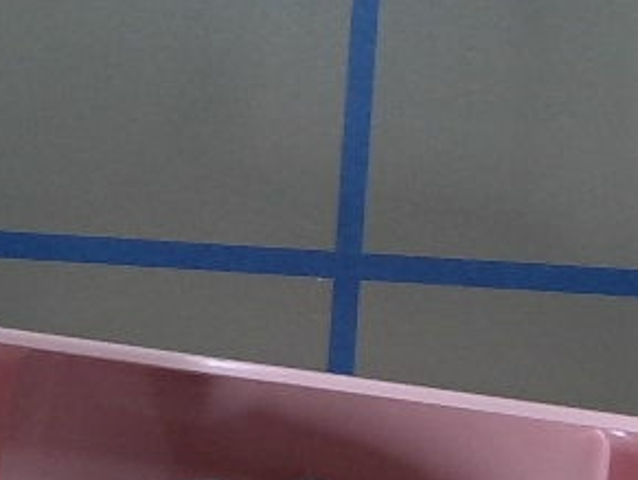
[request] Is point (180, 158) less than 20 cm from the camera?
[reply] no
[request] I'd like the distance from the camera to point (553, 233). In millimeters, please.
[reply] Roughly 377 mm from the viewpoint.
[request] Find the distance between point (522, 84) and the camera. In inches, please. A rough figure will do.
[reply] 15 in from the camera.
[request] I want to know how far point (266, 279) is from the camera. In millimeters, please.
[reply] Close to 379 mm.
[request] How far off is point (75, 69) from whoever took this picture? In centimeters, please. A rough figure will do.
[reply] 39 cm or so.
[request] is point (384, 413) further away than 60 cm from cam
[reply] no
